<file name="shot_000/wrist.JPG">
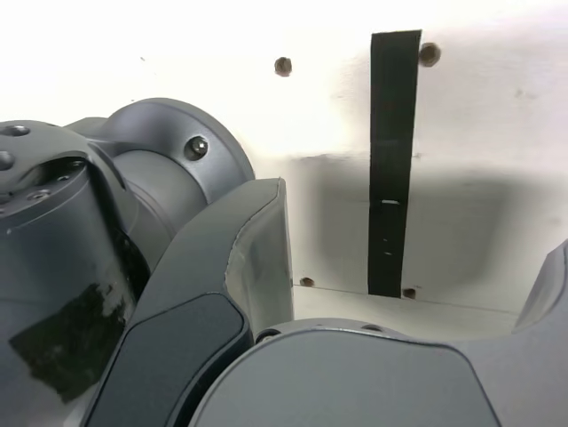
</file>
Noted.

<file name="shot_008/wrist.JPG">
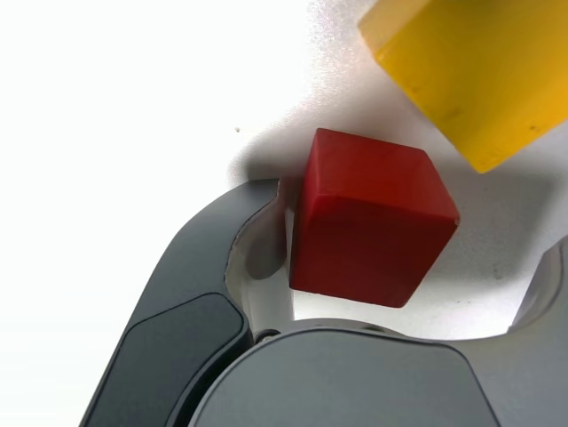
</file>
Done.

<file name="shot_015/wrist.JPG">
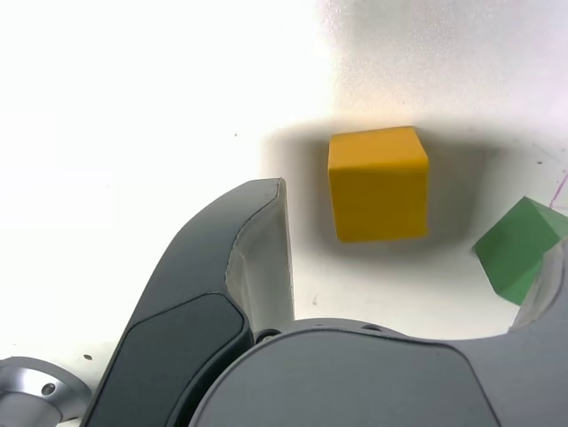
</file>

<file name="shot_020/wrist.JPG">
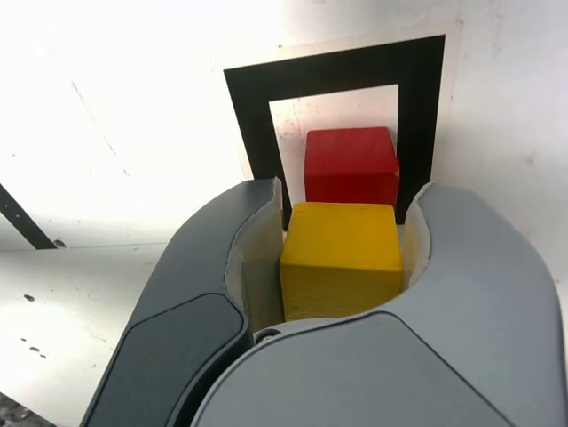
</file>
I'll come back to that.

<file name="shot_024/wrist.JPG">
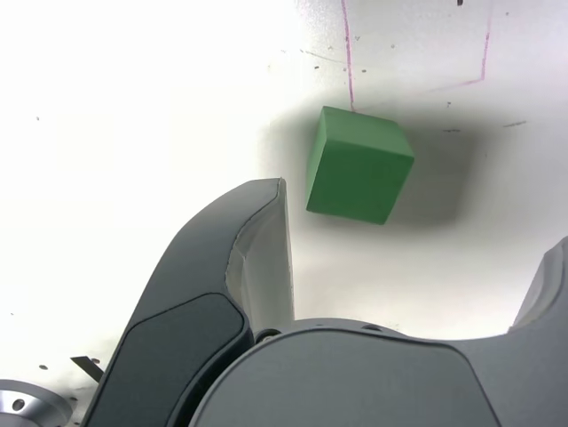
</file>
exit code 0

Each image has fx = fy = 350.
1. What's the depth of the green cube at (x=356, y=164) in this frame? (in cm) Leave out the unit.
15.2
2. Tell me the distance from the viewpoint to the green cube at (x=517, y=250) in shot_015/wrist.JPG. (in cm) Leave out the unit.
17.4
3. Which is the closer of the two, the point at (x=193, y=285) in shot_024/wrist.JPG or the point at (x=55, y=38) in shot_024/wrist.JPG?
point at (x=193, y=285) in shot_024/wrist.JPG
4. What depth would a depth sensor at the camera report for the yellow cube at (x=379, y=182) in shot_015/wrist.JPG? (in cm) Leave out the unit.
14.6
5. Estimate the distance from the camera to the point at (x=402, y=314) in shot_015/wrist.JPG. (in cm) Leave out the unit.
24.3
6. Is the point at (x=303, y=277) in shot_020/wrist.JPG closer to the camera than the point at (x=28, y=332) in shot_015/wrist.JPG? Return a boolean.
true
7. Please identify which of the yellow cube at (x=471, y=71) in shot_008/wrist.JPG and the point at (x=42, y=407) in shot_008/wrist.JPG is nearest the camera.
yellow cube at (x=471, y=71) in shot_008/wrist.JPG
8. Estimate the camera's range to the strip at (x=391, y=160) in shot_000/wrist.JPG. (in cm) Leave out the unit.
17.2
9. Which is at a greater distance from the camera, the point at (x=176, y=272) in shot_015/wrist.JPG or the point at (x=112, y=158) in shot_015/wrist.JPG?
point at (x=112, y=158) in shot_015/wrist.JPG
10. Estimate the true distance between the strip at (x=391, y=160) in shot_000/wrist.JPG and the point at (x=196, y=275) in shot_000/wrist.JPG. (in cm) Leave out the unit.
12.5
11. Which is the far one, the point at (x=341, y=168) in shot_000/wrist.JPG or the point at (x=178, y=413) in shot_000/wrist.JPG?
point at (x=341, y=168) in shot_000/wrist.JPG
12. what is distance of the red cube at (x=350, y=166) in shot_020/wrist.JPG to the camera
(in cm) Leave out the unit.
15.0
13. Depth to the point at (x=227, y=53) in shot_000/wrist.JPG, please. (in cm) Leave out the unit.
16.8
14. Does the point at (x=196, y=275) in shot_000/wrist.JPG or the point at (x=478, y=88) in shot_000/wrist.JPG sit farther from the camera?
point at (x=478, y=88) in shot_000/wrist.JPG
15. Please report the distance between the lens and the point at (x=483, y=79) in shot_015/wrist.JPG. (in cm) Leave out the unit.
15.3
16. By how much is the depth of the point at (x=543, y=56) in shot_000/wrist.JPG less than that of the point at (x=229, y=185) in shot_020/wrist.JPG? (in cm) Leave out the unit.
7.3
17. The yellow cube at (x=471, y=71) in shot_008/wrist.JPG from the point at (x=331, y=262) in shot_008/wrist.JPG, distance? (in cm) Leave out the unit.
6.1
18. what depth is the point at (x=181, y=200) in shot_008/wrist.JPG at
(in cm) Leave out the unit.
14.5
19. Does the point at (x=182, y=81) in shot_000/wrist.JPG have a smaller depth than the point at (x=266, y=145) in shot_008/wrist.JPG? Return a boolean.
false
